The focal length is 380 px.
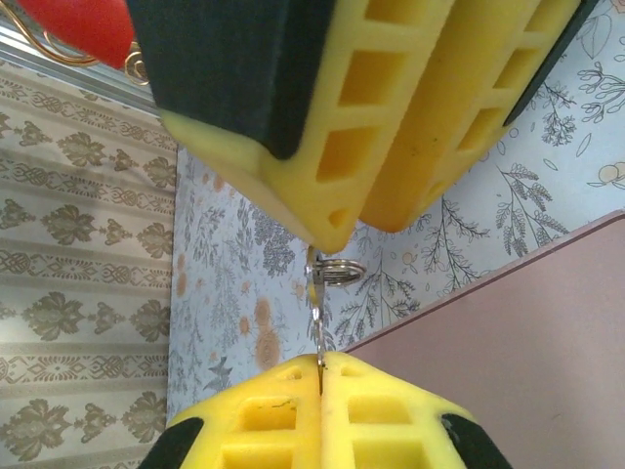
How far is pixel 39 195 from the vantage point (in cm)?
57.2

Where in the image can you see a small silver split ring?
(338, 268)

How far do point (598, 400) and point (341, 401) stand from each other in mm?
100

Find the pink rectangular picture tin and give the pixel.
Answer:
[527,332]

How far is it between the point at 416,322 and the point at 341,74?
14.8 cm

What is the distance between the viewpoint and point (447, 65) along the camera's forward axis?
0.07 m

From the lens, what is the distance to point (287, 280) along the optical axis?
39.6cm

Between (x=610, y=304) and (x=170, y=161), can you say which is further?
(x=170, y=161)

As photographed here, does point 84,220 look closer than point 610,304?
No

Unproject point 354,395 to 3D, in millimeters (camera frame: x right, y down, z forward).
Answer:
(7, 30, 72)

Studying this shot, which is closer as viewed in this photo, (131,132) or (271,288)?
(271,288)

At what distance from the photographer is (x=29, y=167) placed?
57.8 cm

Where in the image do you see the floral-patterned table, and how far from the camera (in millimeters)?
[225,274], 503 millimeters

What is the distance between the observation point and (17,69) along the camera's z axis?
0.62m

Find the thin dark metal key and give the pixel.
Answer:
(317,330)

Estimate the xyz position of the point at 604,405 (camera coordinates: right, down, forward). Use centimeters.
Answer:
(9.0, 5.3, 11.8)

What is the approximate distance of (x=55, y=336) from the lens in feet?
1.70

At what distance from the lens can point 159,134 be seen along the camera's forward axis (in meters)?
0.76

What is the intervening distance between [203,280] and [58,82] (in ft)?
1.49

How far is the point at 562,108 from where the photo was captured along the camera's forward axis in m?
0.22

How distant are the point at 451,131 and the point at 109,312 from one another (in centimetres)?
62.1
